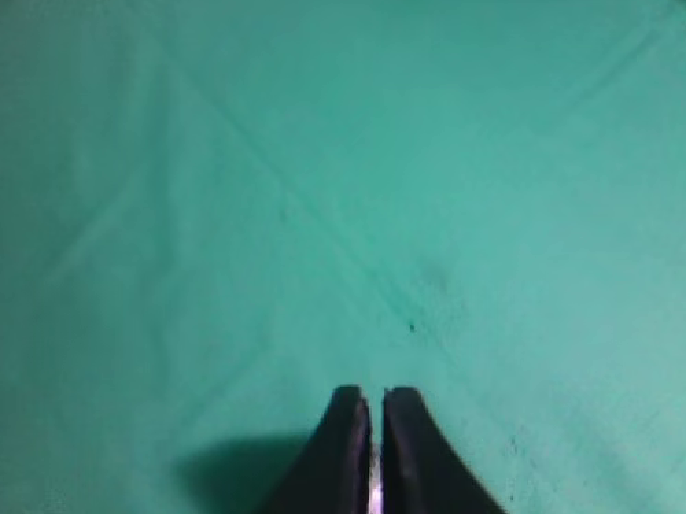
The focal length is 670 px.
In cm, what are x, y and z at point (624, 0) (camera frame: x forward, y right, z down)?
(57.7, 24.7, -22.5)

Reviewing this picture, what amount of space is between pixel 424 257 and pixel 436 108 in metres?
0.13

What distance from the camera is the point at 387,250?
1.630 feet

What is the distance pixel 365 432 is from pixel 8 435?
1.423 feet

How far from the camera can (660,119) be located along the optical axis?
53.0 centimetres

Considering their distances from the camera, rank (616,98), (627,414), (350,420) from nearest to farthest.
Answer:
(350,420) → (627,414) → (616,98)

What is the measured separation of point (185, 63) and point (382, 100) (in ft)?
0.55

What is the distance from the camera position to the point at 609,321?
47.0cm

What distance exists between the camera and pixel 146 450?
45.2cm

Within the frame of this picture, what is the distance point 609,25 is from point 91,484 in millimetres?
534

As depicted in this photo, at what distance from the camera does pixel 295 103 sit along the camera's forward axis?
0.55 meters

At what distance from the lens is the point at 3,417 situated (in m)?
0.47

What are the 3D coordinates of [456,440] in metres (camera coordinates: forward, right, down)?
(0.441, 0.074, 0.120)

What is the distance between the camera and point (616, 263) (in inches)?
19.14

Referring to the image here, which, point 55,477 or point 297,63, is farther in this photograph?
point 297,63

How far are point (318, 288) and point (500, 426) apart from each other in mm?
156

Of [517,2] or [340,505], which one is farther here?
[517,2]

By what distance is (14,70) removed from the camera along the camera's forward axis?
0.57m

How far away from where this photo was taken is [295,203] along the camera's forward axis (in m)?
0.51

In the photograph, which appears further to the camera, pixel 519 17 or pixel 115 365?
pixel 519 17

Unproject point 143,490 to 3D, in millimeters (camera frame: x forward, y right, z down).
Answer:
(442, -126, 148)

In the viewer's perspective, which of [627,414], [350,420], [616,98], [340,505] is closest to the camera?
[340,505]

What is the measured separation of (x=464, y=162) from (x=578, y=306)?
0.460ft
